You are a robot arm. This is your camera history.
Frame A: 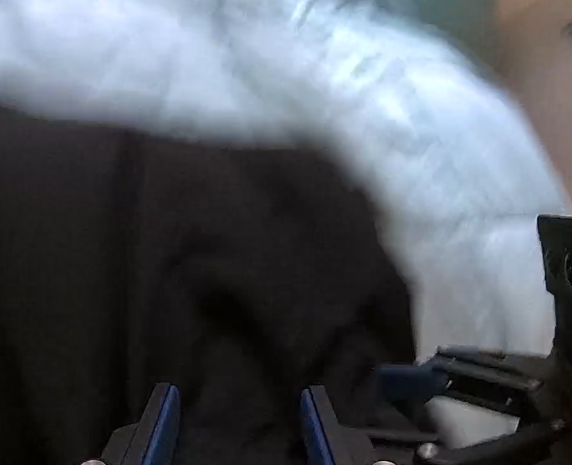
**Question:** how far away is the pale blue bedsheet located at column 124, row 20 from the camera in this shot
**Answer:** 13.4 inches.

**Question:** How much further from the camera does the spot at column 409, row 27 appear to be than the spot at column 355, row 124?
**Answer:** 8.3 inches.

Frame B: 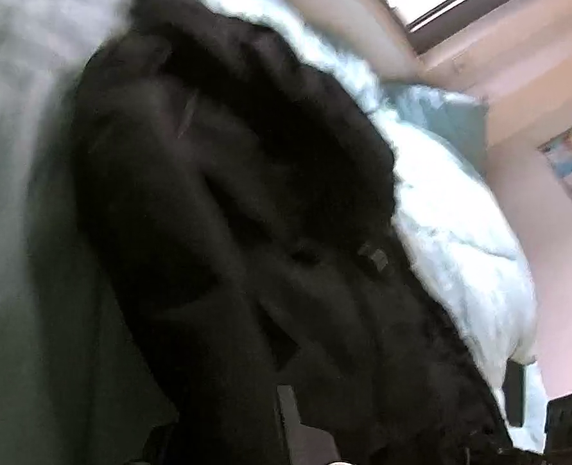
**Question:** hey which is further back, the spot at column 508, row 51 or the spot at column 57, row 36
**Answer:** The spot at column 508, row 51.

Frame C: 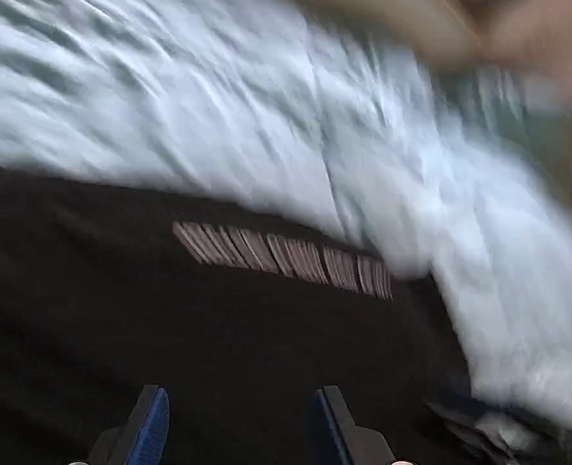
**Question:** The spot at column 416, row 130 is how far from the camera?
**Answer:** 26.9 inches.

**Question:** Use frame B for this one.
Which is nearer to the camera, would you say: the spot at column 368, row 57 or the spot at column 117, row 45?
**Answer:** The spot at column 117, row 45.

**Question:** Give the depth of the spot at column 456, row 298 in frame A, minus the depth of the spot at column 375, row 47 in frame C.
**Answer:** -8.6 inches.

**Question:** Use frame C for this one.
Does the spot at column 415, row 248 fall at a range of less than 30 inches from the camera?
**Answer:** Yes.

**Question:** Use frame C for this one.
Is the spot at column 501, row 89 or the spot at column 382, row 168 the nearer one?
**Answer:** The spot at column 382, row 168.

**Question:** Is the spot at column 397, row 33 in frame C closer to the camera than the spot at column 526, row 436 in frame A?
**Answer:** No.

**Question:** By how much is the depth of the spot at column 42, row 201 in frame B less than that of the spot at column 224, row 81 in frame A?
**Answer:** 10.2 inches.

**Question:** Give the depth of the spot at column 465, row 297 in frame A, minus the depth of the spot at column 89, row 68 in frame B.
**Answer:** 11.9 inches.

